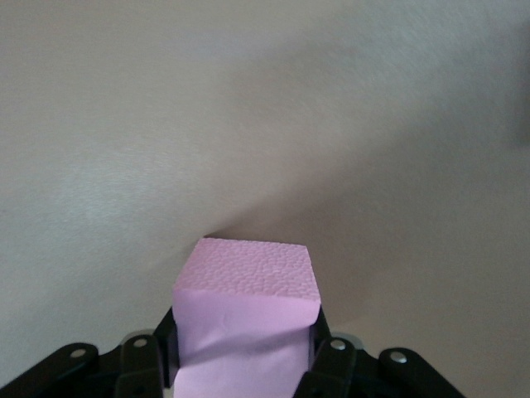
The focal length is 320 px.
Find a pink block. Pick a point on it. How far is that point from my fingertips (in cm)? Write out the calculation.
Where the fingertips would meet: pixel (247, 324), depth: about 16.4 cm
Pink block: pixel (247, 298), depth: about 12.7 cm
Ahead = object depth - fingertip depth = 12.7 - 16.4 = -3.7 cm
Right of the fingertips: about 0.2 cm
Down from the fingertips: about -2.4 cm
Total distance = sqrt(ahead^2 + right^2 + down^2) = sqrt((-3.7)^2 + 0.2^2 + (-2.4)^2) = 4.4 cm
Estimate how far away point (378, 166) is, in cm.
17.1
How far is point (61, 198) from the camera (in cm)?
17.5
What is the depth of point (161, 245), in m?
0.181
